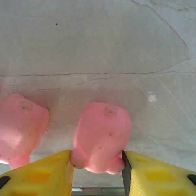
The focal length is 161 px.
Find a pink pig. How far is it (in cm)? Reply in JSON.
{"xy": [103, 135], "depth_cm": 8.0}
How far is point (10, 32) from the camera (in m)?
0.09
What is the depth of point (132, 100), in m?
0.10
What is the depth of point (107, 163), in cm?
8.4
